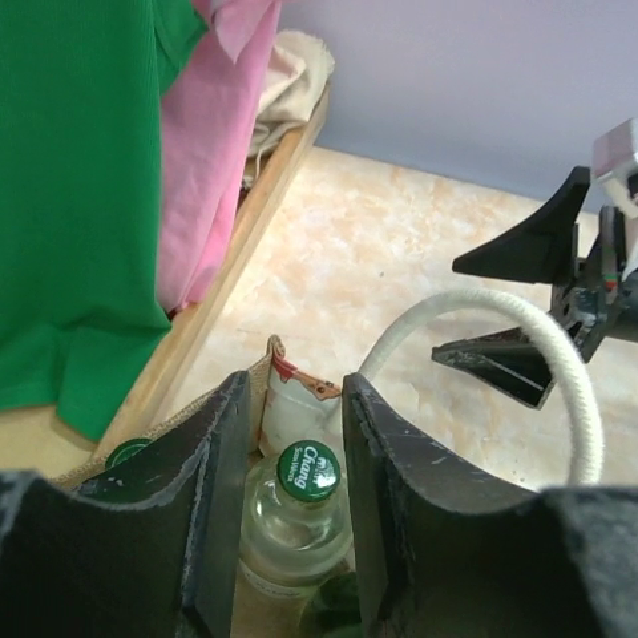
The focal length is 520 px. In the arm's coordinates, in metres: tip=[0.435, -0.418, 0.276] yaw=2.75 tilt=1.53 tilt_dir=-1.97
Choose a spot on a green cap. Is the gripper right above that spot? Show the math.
Green cap: at (309, 468)
Spot straight below the gripper: (296, 485)
Offset right in the picture ≈ 0.005 m
Offset up in the picture ≈ 0.008 m
Picture right, in the arm's axes = (cos(yaw), sin(yaw)) = (cos(2.75), sin(2.75)) = (-0.924, 0.382)
Picture up, in the arm's axes = (-sin(yaw), cos(yaw)) = (-0.382, -0.924)
Move = offset right * picture right + offset up * picture up = 0.005 * (-0.924, 0.382) + 0.008 * (-0.382, -0.924) = (-0.008, -0.005) m
New position = tip + move = (0.435, -0.418) + (-0.008, -0.005) = (0.427, -0.423) m
Length of the move = sqrt((-0.008)^2 + (-0.005)^2) = 0.009 m
Lined up (within 0.02 m)? 0.009 < 0.02, so yes
